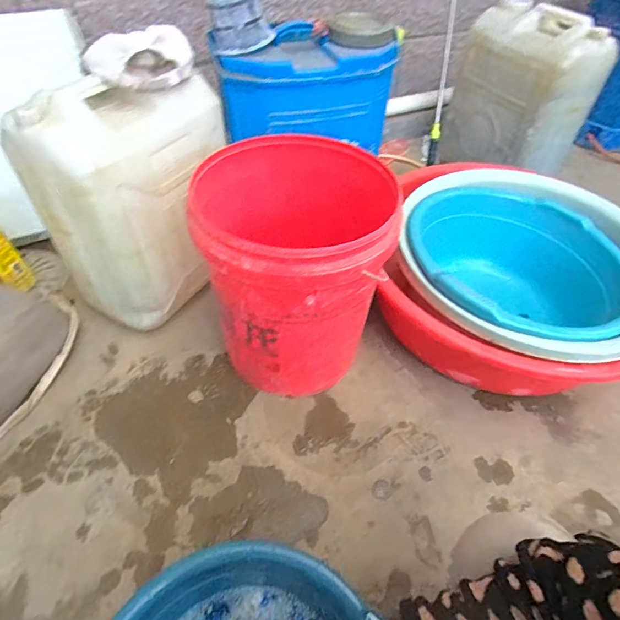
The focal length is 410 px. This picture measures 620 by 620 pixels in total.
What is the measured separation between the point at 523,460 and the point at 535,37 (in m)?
0.965

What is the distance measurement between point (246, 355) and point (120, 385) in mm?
265

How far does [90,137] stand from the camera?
1.917 feet

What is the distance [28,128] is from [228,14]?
38.2cm

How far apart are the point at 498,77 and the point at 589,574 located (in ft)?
3.894

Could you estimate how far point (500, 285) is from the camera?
3.100 ft

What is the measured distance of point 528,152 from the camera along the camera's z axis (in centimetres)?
109.2

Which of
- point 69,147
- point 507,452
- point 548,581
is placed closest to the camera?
point 548,581

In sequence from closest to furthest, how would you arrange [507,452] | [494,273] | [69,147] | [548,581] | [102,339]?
1. [548,581]
2. [69,147]
3. [507,452]
4. [102,339]
5. [494,273]

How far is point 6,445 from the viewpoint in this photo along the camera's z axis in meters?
0.704

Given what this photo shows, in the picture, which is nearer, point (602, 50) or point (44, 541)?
point (44, 541)

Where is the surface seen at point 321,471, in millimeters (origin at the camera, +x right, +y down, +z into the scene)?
(19, 271, 691)

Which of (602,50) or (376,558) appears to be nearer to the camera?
(376,558)

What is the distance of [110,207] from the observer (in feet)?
2.040

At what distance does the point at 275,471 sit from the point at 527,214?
75.7cm

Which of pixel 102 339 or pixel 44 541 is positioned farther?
pixel 102 339

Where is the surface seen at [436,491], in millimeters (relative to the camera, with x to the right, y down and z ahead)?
(210, 301, 679)

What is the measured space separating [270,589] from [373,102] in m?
0.879

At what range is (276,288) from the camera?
532mm

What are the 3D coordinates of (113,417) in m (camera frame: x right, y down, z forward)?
(-0.352, 0.193, 0.737)

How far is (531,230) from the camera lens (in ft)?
2.989

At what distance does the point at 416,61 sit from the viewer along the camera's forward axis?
54.94 inches

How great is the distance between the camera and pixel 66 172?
0.578m
